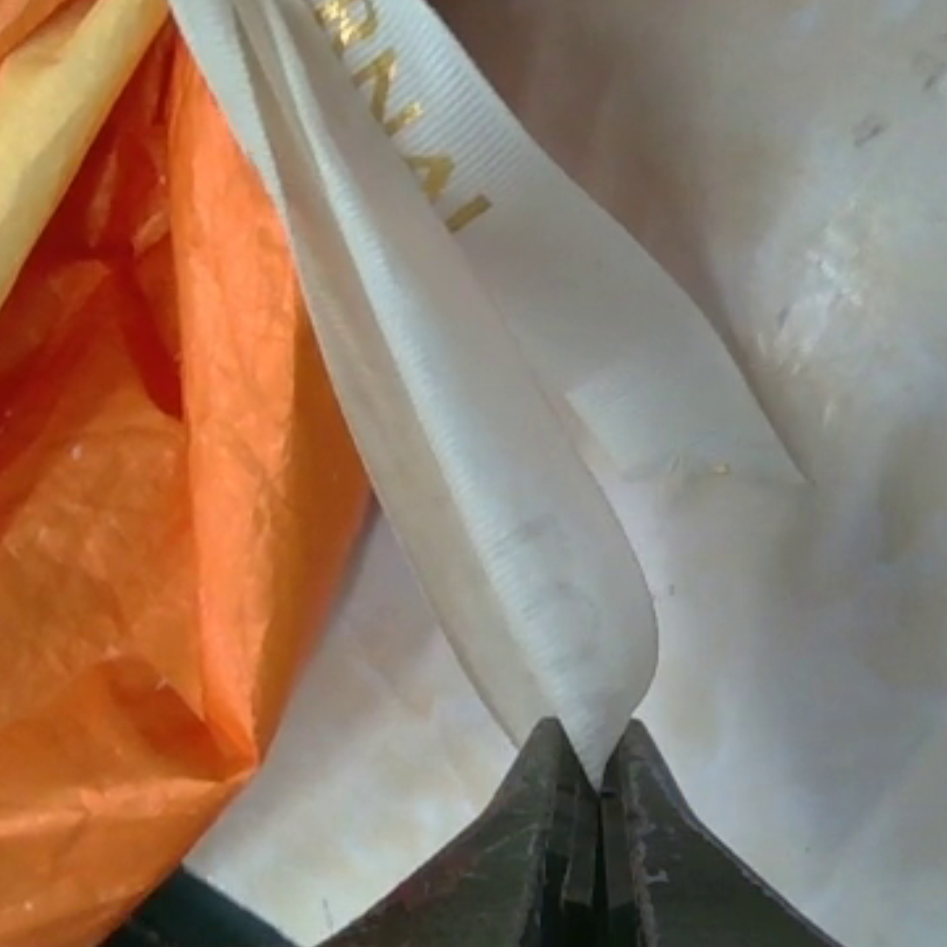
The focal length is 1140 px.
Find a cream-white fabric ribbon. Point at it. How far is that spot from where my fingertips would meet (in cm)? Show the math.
Where the fingertips would meet: at (597, 739), depth ~ 14.9 cm
Cream-white fabric ribbon: at (599, 350), depth ~ 16.2 cm
Forward = object depth - fingertip depth = 16.2 - 14.9 = 1.3 cm
Right of the fingertips ~ 0.0 cm
Down from the fingertips ~ -5.4 cm
Straight-line distance = sqrt(forward**2 + right**2 + down**2) = sqrt(1.3**2 + 0.0**2 + (-5.4)**2) = 5.6 cm
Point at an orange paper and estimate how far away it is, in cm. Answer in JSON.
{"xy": [11, 746], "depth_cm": 16.6}
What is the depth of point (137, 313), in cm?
17.0
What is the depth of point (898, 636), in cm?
17.5
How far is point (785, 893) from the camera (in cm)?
19.3
